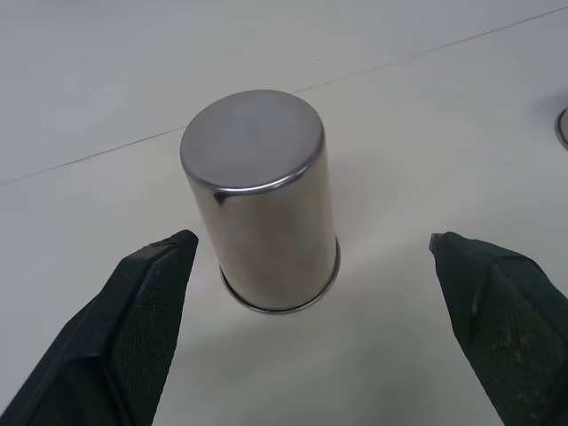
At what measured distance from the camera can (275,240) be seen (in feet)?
0.38

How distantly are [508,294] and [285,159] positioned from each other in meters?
0.06

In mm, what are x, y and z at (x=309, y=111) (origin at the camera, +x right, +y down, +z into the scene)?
(8, -33, 113)

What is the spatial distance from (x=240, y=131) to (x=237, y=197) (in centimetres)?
2.4

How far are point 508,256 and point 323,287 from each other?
0.312 feet

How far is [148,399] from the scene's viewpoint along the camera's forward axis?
6.8cm

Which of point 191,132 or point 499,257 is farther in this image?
point 191,132

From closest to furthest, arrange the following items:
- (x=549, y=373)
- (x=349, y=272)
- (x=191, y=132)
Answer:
(x=549, y=373)
(x=191, y=132)
(x=349, y=272)

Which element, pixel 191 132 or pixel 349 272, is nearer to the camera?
pixel 191 132

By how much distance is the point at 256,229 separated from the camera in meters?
0.11

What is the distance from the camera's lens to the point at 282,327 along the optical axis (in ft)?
0.49

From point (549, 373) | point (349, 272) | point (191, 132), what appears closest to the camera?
point (549, 373)

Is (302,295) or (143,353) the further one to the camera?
(302,295)

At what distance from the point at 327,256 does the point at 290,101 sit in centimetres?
6.6

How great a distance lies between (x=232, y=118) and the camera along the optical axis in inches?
4.54

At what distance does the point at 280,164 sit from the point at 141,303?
54 mm

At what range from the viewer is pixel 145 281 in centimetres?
6.9

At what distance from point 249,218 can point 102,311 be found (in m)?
0.05

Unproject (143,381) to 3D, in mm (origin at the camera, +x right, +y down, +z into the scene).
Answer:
(-27, 32, 66)

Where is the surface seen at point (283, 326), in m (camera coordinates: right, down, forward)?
(0.000, 0.048, 0.151)

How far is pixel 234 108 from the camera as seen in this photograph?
118 mm

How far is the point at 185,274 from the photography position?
9.1cm

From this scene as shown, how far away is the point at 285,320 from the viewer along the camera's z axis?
153 millimetres
